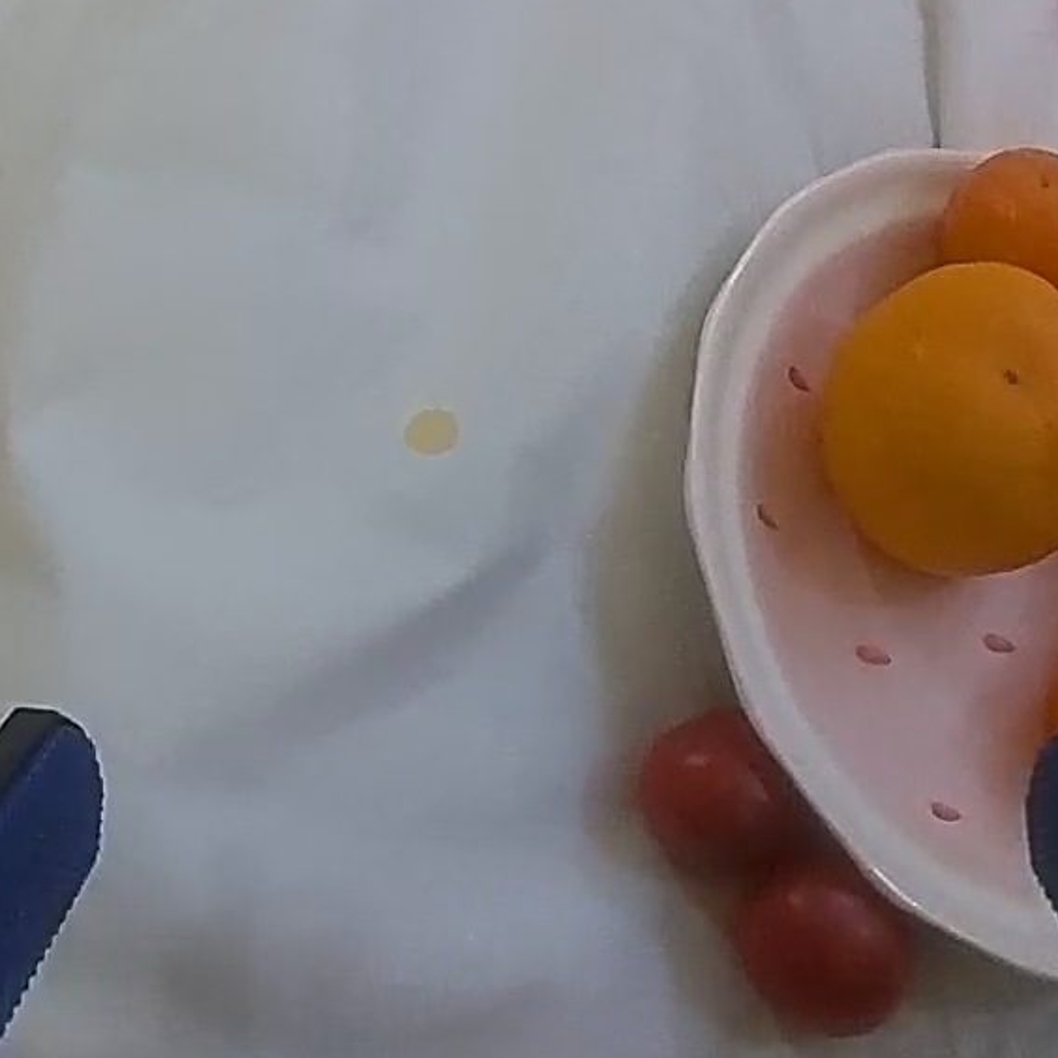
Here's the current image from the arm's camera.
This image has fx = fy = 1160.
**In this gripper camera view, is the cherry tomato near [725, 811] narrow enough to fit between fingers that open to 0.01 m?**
No

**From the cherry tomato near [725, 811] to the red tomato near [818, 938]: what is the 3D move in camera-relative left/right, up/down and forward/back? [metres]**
0.016 m to the right, 0.021 m down and 0.010 m back

